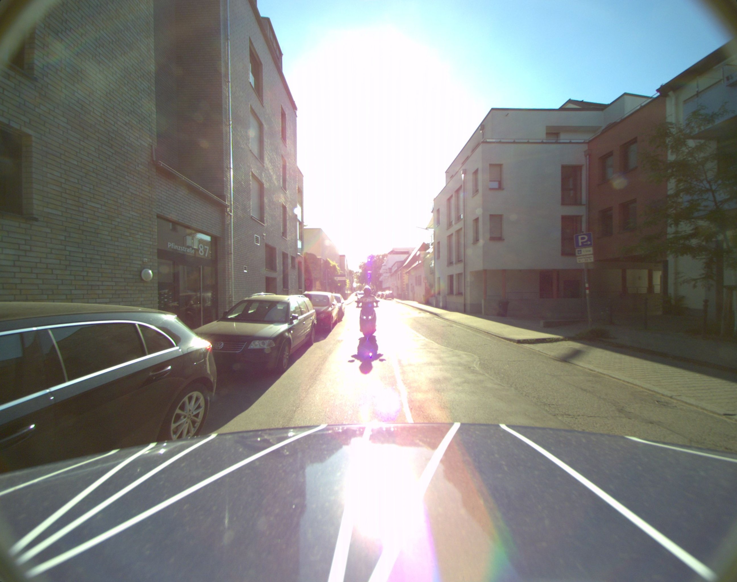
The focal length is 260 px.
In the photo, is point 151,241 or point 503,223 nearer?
point 151,241

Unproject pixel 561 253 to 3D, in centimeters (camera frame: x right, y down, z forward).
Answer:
(1107, -231, 1492)

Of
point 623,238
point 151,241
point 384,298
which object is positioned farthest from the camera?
point 384,298

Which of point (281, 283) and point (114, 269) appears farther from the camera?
point (281, 283)

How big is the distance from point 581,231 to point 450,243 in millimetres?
8082

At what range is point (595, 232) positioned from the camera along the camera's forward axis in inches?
574

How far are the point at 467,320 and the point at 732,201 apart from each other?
30.4 ft

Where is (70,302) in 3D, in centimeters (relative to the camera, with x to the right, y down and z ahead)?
(-506, 14, 438)

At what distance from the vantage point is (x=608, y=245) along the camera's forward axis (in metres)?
13.8

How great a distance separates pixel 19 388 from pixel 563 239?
19496 mm

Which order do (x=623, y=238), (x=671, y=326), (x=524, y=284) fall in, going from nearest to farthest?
1. (x=671, y=326)
2. (x=623, y=238)
3. (x=524, y=284)

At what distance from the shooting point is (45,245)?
4.03 m

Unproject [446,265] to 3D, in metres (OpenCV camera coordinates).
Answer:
(6.22, -2.30, 21.14)

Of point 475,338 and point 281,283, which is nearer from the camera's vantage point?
point 475,338

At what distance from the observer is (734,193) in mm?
6491

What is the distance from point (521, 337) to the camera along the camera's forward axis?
9.00m

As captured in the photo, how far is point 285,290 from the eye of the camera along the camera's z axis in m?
16.2

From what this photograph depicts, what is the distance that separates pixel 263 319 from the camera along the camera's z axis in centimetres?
673

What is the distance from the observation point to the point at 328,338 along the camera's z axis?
9.58 meters

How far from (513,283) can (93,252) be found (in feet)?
61.2

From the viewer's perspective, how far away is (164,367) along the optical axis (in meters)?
2.45

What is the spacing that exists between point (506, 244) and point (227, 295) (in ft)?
47.0

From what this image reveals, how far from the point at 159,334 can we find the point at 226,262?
7265 mm
